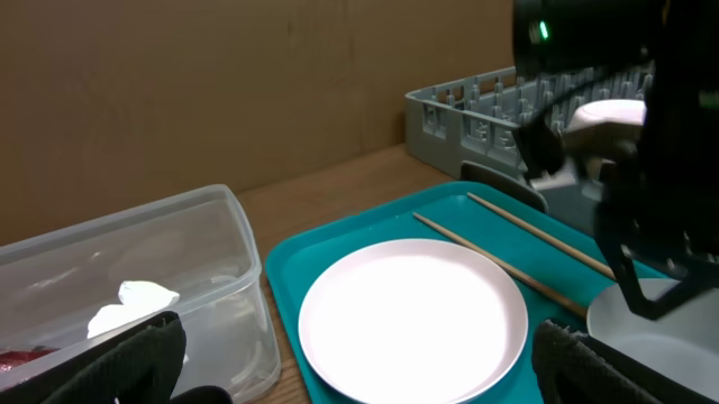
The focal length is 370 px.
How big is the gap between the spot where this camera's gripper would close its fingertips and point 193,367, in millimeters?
193

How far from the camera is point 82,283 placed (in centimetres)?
35.1

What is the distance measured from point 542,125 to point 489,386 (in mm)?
181

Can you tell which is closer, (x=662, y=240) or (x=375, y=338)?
(x=662, y=240)

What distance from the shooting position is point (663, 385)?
0.199 ft

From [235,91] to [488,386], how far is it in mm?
499

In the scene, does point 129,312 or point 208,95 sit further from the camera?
point 208,95

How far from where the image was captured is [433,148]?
1.907ft

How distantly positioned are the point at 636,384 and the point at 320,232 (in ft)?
1.286

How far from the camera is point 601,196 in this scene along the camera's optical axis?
0.212 m

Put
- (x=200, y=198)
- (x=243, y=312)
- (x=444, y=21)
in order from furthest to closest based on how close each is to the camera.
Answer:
(x=444, y=21), (x=200, y=198), (x=243, y=312)

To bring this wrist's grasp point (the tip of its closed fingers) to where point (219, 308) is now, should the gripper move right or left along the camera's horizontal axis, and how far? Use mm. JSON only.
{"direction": "left", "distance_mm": 88}

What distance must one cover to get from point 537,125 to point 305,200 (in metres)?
0.368

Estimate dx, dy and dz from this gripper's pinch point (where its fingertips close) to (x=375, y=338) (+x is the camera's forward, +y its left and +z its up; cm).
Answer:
(20.7, -1.4, -7.8)

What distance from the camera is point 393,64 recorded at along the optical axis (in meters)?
0.636

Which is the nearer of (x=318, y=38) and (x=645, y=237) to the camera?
(x=645, y=237)

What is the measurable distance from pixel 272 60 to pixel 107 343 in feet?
1.779

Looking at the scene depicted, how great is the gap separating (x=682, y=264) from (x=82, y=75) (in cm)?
62.2

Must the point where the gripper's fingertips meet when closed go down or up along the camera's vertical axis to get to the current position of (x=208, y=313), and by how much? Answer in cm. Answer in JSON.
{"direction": "down", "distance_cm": 3.5}

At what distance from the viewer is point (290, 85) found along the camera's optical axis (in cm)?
57.5

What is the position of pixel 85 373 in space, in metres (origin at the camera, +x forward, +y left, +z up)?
(0.063, 0.048, -0.030)

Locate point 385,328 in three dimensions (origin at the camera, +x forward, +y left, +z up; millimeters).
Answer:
(310, -21, -106)

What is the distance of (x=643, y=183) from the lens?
193mm

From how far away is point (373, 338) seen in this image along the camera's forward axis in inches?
11.93

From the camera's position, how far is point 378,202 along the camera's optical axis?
0.515 metres

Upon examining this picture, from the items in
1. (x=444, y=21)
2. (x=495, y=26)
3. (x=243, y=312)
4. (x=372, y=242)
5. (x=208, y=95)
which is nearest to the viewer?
(x=243, y=312)

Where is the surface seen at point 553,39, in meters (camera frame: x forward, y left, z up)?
(0.197, -0.105, 0.089)
